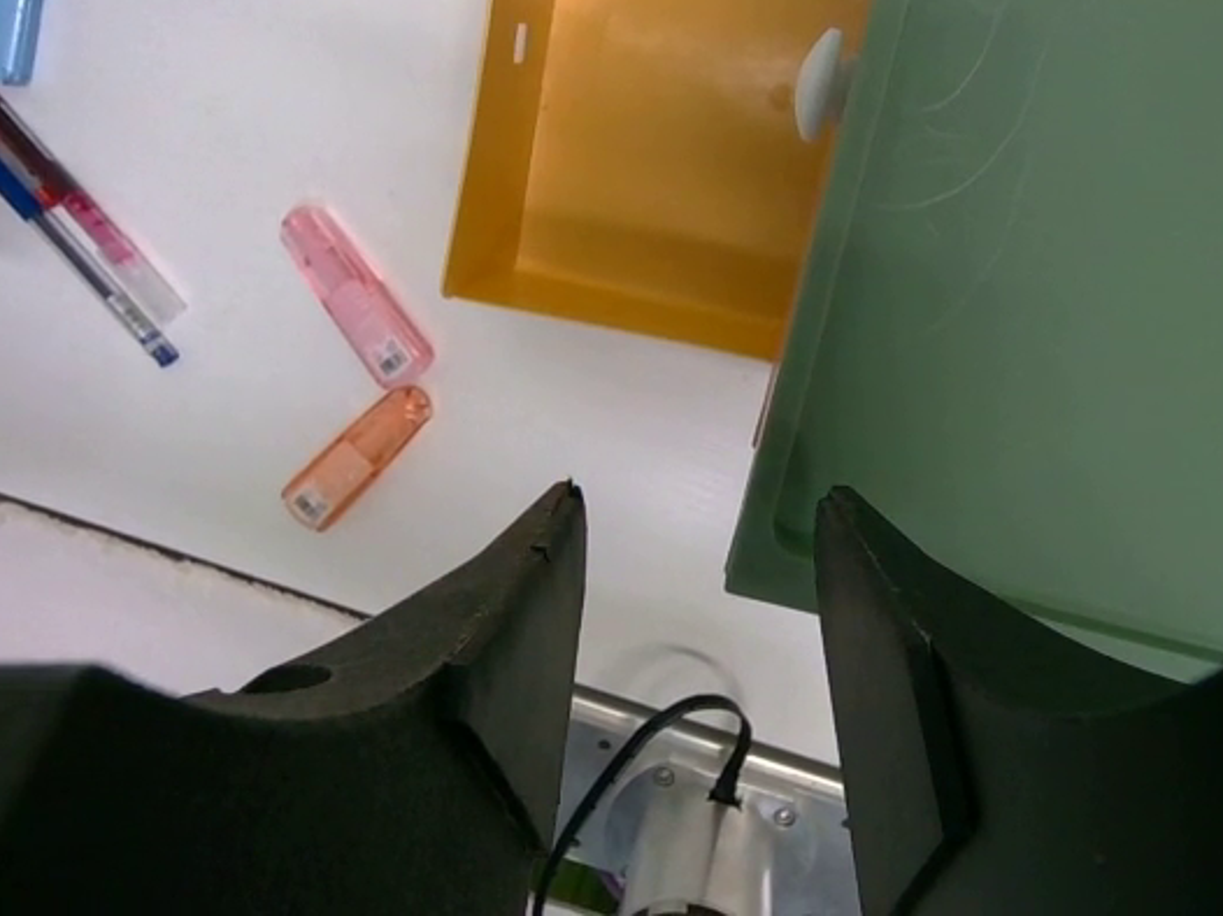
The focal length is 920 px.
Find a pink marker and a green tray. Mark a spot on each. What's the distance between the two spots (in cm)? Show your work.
Pink marker: pixel (356, 298), depth ~ 38.5 cm
Green tray: pixel (1114, 345), depth ~ 15.1 cm
Offset across the image ~ 21.9 cm
Depth offset = 38.5 - 15.1 = 23.4 cm
Total distance = sqrt(offset across the image**2 + depth offset**2) = sqrt(21.9**2 + 23.4**2) = 32.0 cm
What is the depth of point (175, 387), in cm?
41.4
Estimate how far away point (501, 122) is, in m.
0.329
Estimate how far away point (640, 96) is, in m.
0.358
